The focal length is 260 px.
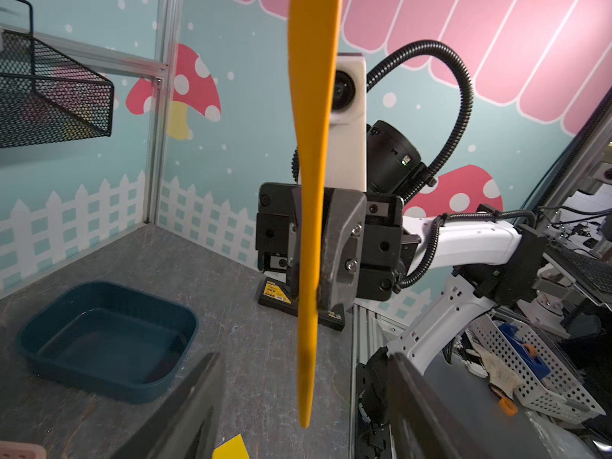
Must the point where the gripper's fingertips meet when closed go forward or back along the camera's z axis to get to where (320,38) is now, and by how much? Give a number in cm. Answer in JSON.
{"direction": "back", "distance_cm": 2.8}

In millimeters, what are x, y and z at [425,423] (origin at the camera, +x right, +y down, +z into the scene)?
(31, 46, 67)

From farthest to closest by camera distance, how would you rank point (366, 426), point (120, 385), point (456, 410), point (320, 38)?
point (456, 410), point (366, 426), point (120, 385), point (320, 38)

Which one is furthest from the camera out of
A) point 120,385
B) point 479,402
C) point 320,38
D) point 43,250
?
point 479,402

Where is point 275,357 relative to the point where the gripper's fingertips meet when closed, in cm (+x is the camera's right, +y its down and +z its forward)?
(-6.7, 22.0, 48.7)

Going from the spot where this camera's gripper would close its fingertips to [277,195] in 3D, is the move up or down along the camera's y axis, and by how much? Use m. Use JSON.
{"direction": "up", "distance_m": 0.070}

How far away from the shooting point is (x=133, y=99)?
2.107 ft

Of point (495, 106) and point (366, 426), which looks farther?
point (495, 106)

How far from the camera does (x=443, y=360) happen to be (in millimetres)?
761

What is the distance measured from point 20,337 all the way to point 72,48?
459 millimetres

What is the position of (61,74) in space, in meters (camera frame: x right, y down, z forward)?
(-0.389, -0.230, 0.396)

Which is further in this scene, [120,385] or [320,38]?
[120,385]

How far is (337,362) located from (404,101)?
0.607 metres

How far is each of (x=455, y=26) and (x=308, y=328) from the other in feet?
2.287

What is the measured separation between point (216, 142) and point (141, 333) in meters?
0.490

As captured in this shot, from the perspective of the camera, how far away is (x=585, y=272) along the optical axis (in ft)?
1.853

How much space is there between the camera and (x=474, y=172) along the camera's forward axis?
25.00 inches

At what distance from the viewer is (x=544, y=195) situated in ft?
2.011

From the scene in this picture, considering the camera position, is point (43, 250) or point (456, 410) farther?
point (456, 410)

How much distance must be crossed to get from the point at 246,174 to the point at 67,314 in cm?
48.7

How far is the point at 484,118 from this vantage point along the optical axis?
0.590 metres

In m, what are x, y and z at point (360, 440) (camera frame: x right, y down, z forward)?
(0.103, 0.371, 0.495)

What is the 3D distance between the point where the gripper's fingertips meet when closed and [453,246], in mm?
309

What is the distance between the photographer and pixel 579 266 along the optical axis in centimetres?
57.7

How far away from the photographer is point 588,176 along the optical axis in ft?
1.881

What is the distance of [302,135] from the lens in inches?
3.08

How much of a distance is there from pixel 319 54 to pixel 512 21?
2.337 ft
